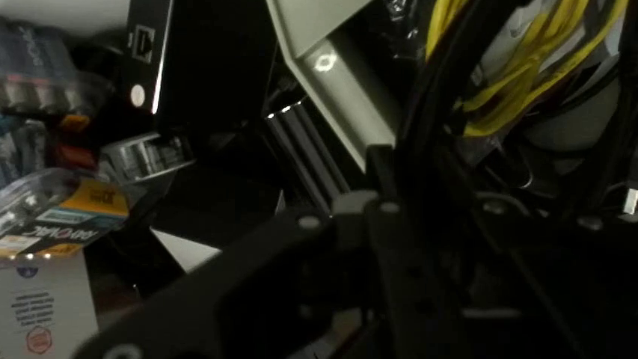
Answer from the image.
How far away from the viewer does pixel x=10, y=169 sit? It's about 0.225m away.
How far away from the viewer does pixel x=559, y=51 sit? It's about 0.336m away.
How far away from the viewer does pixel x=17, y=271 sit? It's about 0.289m away.
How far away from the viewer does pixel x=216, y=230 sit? It's about 0.299m away.
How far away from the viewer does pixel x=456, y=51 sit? It's about 0.138m away.
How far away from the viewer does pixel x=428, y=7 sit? It's about 0.248m away.
